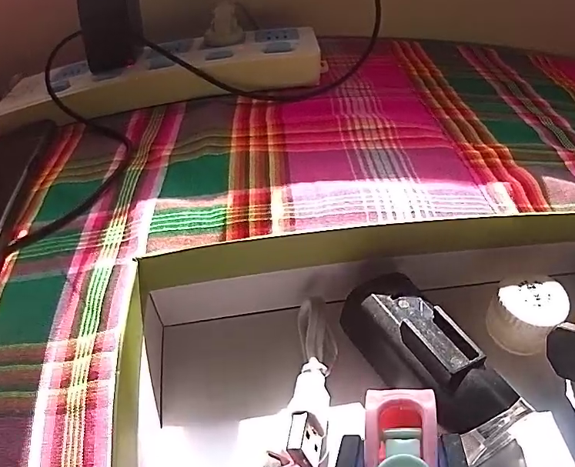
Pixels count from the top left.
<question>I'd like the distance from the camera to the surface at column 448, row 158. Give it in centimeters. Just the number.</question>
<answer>25.2</answer>
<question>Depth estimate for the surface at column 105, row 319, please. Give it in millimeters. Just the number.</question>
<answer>177</answer>
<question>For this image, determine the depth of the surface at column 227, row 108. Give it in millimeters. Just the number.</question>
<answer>307</answer>
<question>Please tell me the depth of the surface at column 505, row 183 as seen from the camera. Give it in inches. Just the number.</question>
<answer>9.1</answer>
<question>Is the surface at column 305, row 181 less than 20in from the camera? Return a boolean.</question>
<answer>True</answer>
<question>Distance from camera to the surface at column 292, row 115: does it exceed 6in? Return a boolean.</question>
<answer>True</answer>
